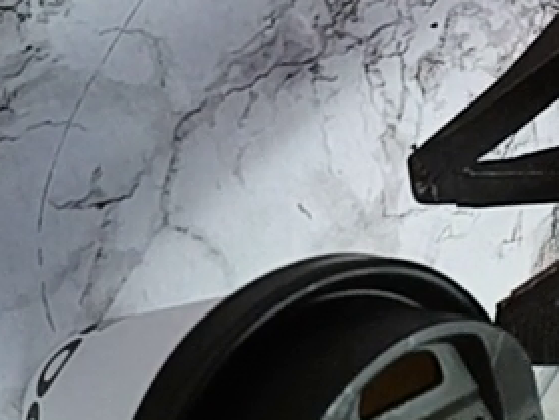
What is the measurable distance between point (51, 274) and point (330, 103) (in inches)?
5.19

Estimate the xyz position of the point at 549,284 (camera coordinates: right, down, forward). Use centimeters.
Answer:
(5.0, 1.5, 12.0)

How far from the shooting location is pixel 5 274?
7.38 inches

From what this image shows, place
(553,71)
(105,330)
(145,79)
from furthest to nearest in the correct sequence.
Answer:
(145,79), (105,330), (553,71)

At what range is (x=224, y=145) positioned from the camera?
23.8 centimetres

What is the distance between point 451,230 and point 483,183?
5.33 inches

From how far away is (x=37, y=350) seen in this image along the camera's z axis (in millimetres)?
190

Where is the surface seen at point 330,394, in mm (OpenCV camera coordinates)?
(7, 25, 88)

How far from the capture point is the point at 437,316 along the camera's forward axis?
0.101m

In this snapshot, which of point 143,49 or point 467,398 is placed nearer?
point 467,398

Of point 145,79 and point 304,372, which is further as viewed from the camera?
point 145,79

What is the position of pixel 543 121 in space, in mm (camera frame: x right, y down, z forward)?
(152, -47, 368)

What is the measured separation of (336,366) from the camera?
0.302 ft

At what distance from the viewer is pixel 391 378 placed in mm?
98

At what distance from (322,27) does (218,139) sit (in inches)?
2.94

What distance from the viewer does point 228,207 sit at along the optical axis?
23.6 centimetres

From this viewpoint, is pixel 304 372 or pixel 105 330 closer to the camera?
pixel 304 372

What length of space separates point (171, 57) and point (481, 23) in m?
0.192

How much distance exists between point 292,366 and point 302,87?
0.184 metres

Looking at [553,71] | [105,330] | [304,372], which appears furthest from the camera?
[105,330]

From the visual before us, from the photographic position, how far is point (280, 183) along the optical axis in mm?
251

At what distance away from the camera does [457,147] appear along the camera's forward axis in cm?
16.3
